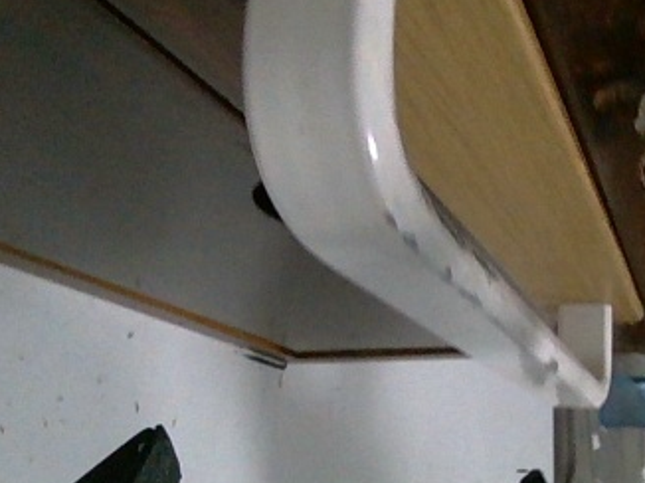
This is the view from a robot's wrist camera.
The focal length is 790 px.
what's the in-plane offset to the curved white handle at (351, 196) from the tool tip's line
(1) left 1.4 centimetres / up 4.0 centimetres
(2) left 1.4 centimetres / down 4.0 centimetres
(1) left 1.4 centimetres / up 4.0 centimetres
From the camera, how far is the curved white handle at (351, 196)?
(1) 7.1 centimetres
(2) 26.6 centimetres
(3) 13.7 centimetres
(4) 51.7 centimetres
(1) 7.1 centimetres
